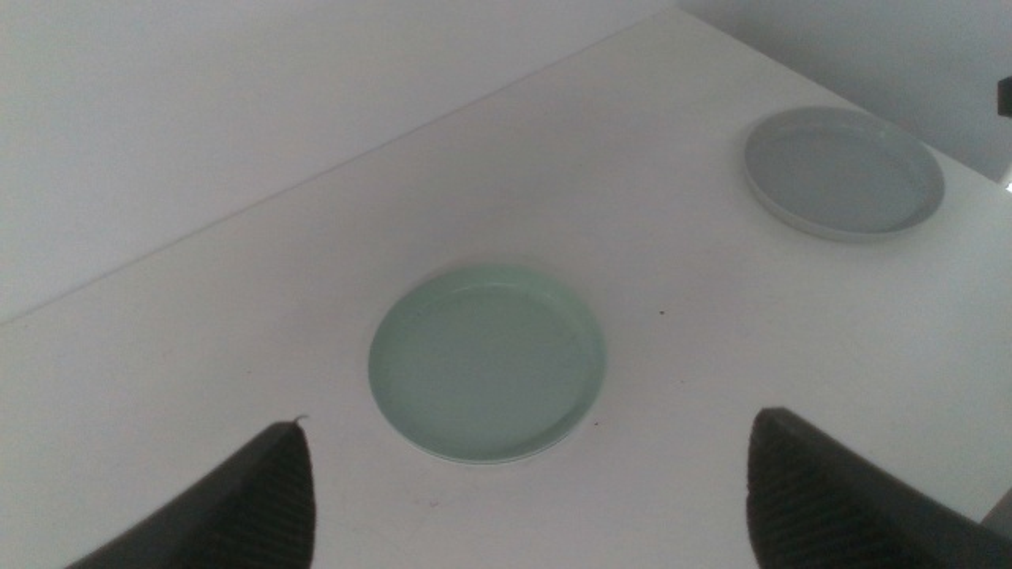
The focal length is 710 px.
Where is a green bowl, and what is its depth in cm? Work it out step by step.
Location: (486, 362)
Edges: (369, 363), (604, 363)
Apparent span = 604 − 369 = 235 px
Real span ≈ 18.5 cm
Depth = focal length × real span ÷ apparent span = 710 × 18.5 ÷ 235 = 55.9 cm
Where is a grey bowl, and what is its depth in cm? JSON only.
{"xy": [843, 168], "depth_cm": 69.8}
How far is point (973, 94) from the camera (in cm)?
79.7
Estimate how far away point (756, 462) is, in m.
0.114
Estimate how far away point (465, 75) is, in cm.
76.1
